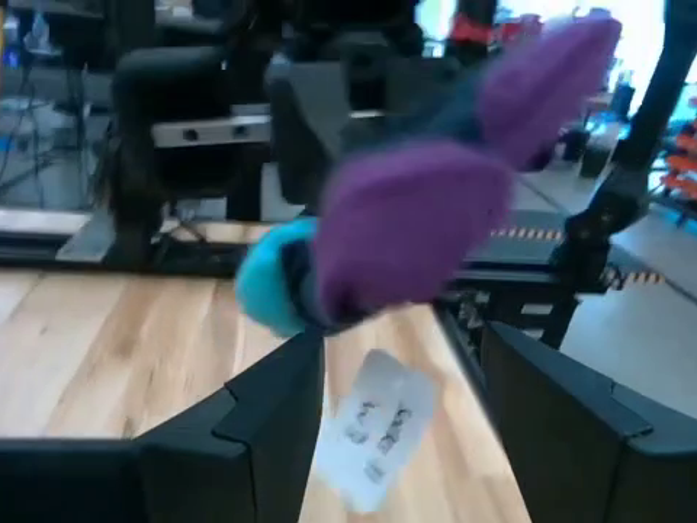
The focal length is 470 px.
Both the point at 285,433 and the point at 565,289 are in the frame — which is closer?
the point at 285,433

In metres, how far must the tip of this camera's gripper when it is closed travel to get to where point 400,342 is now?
0.415

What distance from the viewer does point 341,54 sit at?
195 millimetres

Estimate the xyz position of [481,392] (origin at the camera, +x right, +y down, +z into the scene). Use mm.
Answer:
(130, 128, 454)

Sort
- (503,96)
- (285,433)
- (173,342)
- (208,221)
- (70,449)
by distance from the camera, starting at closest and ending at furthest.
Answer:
(70,449), (285,433), (503,96), (173,342), (208,221)

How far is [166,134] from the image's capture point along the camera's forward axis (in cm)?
19.9

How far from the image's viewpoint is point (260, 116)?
0.688 ft

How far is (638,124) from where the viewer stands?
611 mm

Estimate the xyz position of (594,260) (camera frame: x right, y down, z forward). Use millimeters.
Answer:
(345, -1, 643)

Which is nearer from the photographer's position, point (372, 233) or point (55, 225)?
point (372, 233)

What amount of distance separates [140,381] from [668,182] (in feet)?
13.147

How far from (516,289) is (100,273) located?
53.1 cm

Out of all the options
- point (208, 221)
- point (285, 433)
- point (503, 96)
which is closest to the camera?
point (285, 433)

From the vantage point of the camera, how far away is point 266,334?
1.652 ft

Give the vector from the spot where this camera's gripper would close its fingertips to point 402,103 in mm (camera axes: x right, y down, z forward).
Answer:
(7, -80, 71)

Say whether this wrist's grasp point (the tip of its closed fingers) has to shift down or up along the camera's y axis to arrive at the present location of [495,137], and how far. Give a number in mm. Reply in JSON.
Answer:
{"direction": "up", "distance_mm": 48}

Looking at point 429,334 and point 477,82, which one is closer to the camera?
point 477,82

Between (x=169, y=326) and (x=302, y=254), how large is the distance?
40.1 cm

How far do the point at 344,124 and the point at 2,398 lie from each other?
0.383 meters

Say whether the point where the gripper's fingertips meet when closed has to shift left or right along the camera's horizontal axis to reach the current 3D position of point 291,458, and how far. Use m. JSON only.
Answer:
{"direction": "left", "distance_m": 0.024}

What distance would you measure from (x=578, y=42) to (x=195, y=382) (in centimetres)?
40.6

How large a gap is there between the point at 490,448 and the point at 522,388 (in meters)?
0.343

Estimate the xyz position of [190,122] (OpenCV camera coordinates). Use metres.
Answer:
(-0.066, -0.058, 0.201)

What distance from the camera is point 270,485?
0.212ft

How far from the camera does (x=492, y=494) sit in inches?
13.72

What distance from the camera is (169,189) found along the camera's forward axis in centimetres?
21.0

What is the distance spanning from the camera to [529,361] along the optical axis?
3.32 inches
